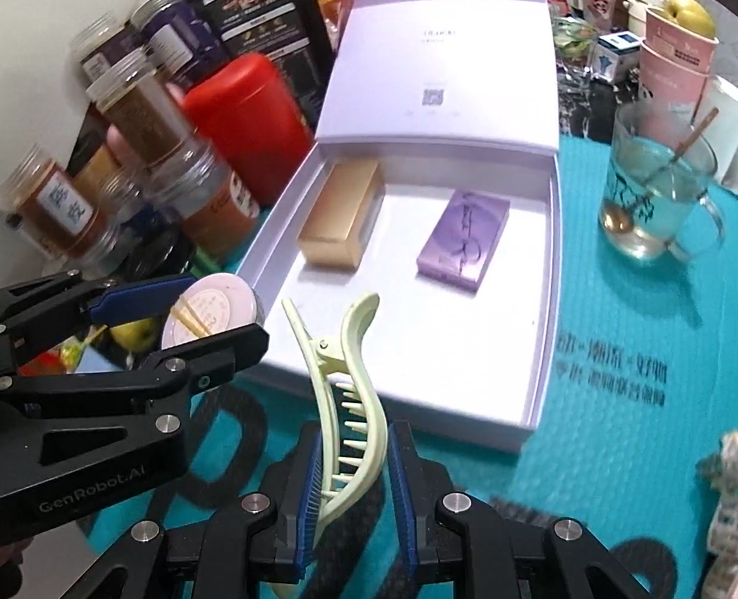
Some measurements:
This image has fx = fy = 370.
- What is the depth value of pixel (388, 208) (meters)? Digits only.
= 0.334
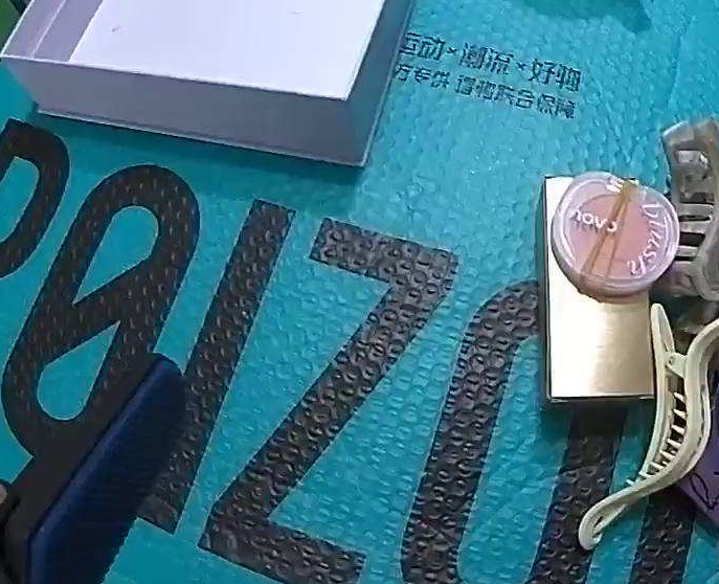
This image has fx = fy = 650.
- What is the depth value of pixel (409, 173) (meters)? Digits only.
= 0.321
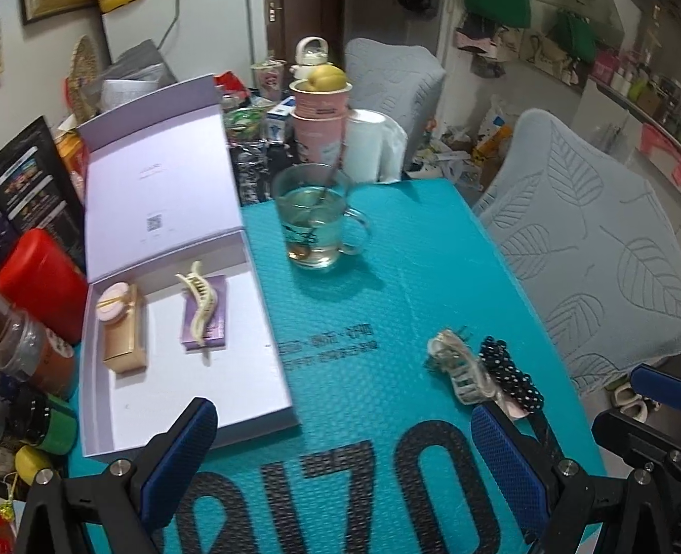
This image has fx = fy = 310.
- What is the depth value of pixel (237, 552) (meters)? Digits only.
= 0.185
